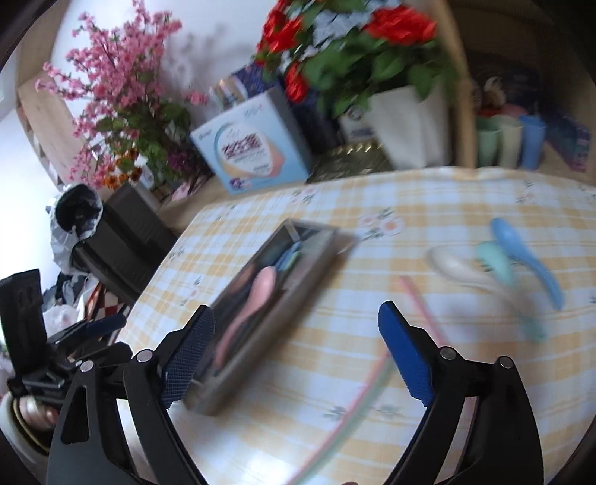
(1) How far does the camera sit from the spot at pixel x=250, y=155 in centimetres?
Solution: 54.7
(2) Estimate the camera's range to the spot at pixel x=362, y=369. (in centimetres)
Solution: 19.5
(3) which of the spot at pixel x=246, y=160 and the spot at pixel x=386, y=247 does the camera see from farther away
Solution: spot at pixel x=246, y=160
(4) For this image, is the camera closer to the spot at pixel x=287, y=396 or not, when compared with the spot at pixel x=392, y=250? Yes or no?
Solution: yes
